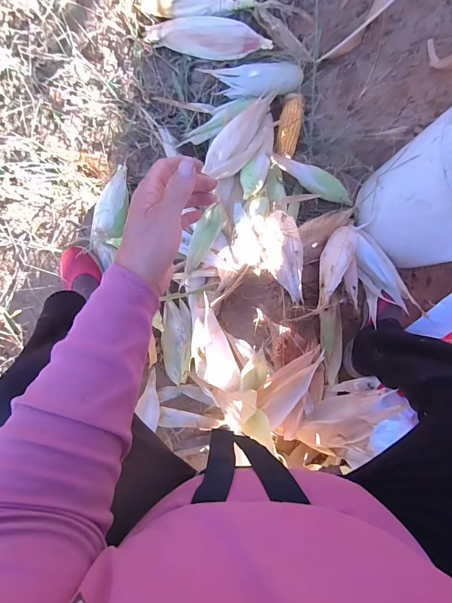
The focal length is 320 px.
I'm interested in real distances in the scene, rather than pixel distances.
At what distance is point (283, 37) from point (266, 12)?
0.217ft

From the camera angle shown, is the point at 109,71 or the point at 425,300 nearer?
the point at 109,71

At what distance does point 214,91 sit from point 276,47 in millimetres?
185

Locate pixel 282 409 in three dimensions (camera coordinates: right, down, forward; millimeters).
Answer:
(115, 222, 660)

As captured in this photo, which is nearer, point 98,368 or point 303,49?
point 98,368

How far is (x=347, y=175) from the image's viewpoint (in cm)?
82.8

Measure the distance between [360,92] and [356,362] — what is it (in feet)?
2.11

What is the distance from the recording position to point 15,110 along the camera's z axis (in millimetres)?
732

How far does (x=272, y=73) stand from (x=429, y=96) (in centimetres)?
39.5

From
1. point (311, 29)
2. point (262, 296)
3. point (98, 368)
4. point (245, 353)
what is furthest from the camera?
point (311, 29)

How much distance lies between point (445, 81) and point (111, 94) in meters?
0.81

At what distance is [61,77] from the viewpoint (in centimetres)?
72.7

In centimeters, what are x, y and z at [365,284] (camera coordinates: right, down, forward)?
(32.4, -4.0, 74.4)

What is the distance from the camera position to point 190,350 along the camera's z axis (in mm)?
765

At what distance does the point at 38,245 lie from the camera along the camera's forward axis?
30.08 inches

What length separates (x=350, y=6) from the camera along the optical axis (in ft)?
2.71

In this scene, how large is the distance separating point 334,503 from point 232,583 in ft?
0.44

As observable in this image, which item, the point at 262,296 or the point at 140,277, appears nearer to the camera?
the point at 140,277

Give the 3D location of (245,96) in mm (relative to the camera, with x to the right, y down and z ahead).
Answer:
(45, -478, 752)

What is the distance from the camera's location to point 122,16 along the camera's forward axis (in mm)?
728

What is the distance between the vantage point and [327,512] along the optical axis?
287 millimetres

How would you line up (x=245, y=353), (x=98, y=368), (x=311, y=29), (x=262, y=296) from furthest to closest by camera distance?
(x=311, y=29)
(x=262, y=296)
(x=245, y=353)
(x=98, y=368)

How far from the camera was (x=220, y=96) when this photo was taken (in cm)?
75.5
